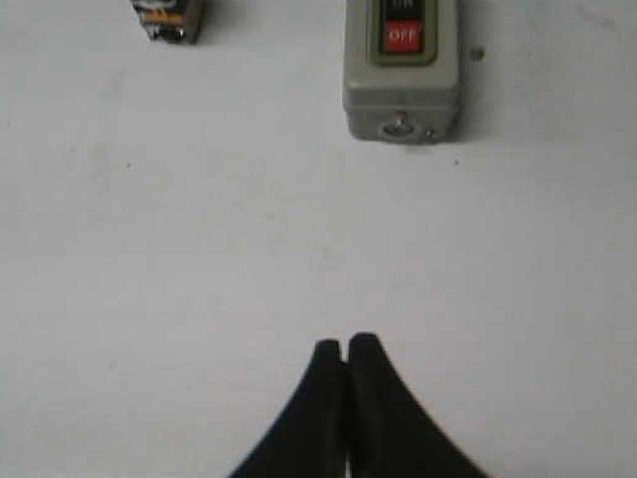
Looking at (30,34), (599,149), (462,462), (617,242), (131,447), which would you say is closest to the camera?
(462,462)

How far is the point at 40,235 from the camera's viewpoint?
33.5 cm

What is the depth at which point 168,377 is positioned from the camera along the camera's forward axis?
0.302m

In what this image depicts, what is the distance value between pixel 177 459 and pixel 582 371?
193 mm

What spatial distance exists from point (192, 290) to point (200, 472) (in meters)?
0.086

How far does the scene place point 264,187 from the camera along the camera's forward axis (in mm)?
339

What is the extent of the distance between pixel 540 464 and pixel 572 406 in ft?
0.101

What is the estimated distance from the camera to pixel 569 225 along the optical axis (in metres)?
0.318

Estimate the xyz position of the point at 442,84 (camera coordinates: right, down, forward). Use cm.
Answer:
(6.1, -7.6, 29.8)

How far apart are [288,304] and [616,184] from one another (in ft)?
0.613

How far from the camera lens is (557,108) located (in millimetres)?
346

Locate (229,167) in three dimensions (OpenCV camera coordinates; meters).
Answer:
(-0.050, -0.040, 0.344)

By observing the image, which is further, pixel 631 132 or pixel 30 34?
pixel 30 34

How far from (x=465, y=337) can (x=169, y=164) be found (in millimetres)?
186

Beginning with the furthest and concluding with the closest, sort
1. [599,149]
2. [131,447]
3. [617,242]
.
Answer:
1. [599,149]
2. [617,242]
3. [131,447]

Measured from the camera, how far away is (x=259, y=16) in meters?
0.385

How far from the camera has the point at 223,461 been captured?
0.286 meters

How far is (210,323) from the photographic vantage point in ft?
1.021

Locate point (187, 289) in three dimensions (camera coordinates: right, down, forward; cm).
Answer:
(-6.7, 2.6, 31.9)

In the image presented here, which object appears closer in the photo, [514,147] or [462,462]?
[462,462]

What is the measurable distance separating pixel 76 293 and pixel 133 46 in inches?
6.24

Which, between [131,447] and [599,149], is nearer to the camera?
[131,447]

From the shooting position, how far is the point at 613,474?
272 mm
